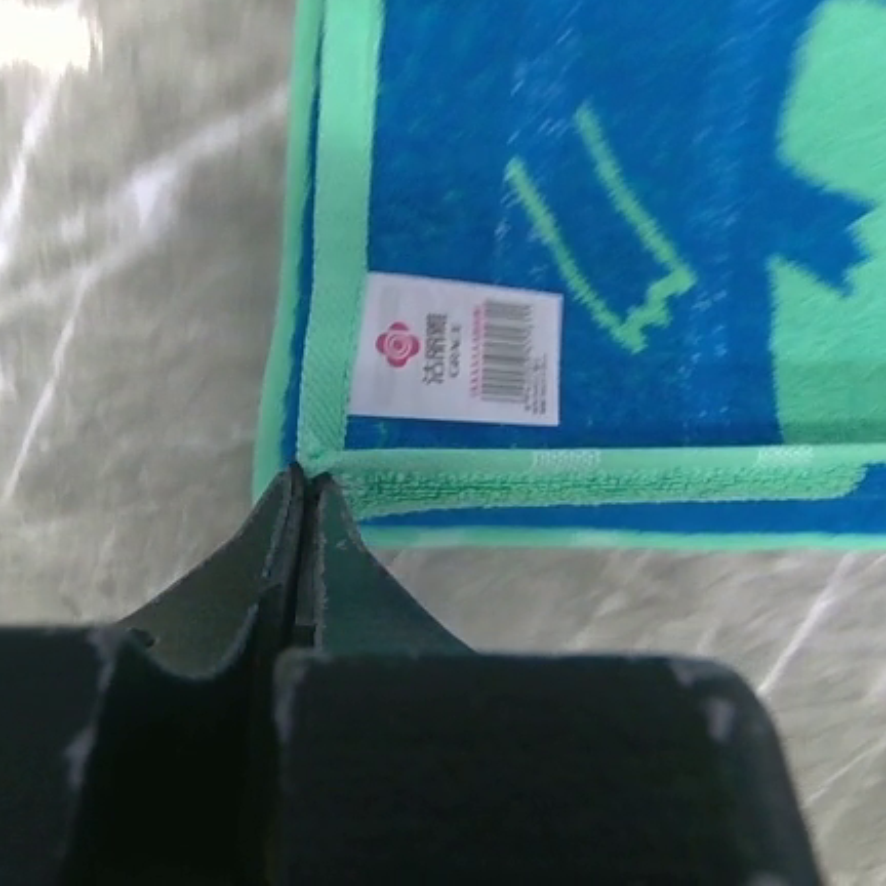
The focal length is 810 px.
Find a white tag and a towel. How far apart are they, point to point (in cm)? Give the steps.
White tag: at (452, 351), depth ~ 20.0 cm
Towel: at (665, 148), depth ~ 20.4 cm
Gap in the image plane ~ 7.6 cm
Depth gap = 20.4 - 20.0 = 0.4 cm
Total distance = sqrt(gap in the image plane**2 + depth gap**2) = sqrt(7.6**2 + 0.4**2) = 7.6 cm
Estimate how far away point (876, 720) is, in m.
0.30
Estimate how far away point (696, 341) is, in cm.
21.7
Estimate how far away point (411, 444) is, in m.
0.20
